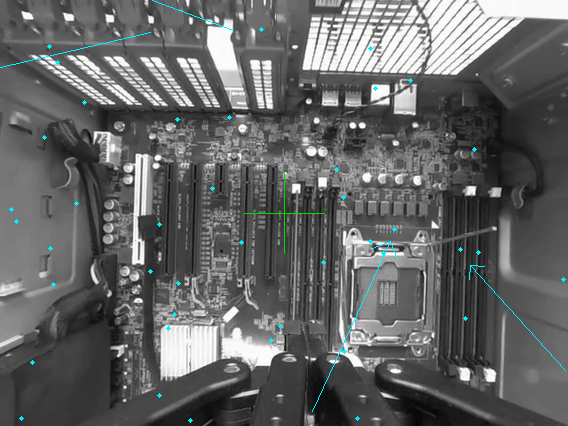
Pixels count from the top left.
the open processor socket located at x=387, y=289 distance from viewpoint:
28.0 centimeters
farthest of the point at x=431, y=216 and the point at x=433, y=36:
the point at x=431, y=216
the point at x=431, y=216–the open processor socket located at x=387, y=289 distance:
7.0 centimeters
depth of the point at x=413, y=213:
27.7 centimeters
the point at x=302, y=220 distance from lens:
28.1 centimeters
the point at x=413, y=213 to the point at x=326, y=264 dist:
8.0 centimeters
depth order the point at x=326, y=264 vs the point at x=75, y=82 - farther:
the point at x=326, y=264
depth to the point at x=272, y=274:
27.4 centimeters
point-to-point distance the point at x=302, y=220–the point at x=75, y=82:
18.3 centimeters
